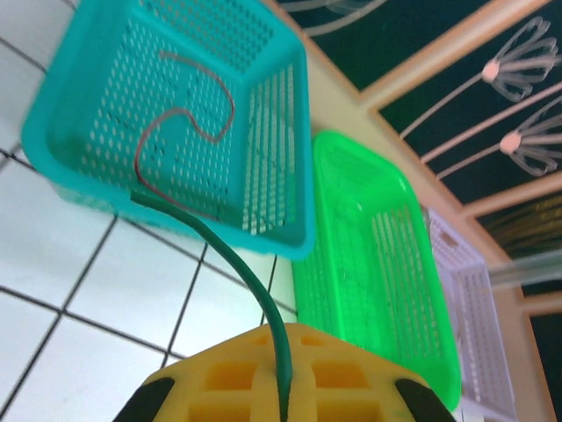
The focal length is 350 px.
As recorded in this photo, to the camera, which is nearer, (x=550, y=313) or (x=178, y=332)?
(x=178, y=332)

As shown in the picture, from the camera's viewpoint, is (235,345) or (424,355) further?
(424,355)

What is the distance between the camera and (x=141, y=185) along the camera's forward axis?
1.200ft

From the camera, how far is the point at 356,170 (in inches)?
22.04

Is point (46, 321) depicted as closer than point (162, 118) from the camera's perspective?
Yes

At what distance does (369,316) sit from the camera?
55.1cm

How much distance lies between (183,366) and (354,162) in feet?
1.647

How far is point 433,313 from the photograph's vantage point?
52.8 centimetres

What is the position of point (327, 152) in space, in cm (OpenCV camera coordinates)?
(6.9, -8.6, 49.6)

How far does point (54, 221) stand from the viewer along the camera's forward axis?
30.1 centimetres

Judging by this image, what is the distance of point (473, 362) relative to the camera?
0.700m

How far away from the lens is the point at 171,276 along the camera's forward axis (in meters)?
0.357

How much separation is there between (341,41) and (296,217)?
0.294 meters

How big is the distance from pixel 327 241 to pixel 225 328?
147 mm

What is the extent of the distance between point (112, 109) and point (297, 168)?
21.3 centimetres

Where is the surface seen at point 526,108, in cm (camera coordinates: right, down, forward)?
(38.2, -16.1, 53.1)

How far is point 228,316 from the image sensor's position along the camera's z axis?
1.263ft
